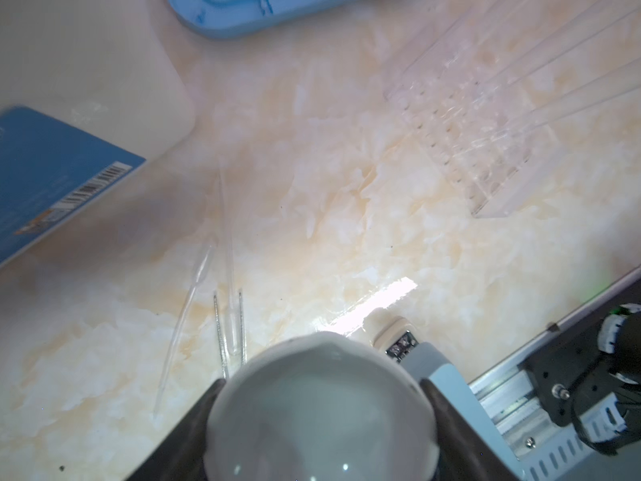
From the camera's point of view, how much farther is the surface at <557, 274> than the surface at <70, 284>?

The surface at <557, 274> is 56mm farther back.

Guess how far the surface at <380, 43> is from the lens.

227mm.

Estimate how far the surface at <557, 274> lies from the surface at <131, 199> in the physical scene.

Roughly 384mm.

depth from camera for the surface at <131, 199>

It's 207mm away.

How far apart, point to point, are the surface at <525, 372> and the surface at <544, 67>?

Roughly 268mm in a straight line.

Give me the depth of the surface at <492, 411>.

About 258mm.

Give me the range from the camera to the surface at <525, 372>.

About 259mm.

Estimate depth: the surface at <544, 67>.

It's roughly 248mm from the lens.

